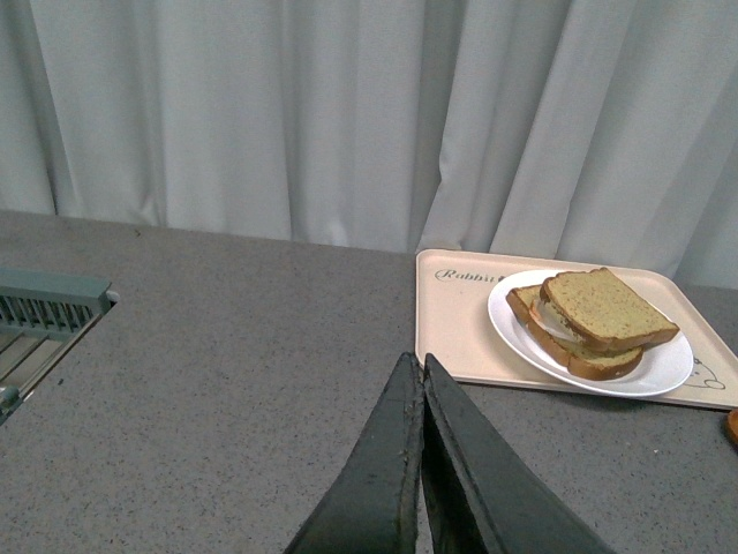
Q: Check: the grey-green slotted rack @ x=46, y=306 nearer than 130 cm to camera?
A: yes
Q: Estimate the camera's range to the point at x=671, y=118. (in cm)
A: 56.4 cm.
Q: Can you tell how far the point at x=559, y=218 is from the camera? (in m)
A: The camera is 0.651 m from the point at x=559, y=218.
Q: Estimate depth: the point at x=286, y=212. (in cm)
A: It's about 70.1 cm away.
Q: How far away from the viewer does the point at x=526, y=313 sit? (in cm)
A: Estimated at 53.7 cm.
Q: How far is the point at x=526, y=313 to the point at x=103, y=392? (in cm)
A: 45.9 cm
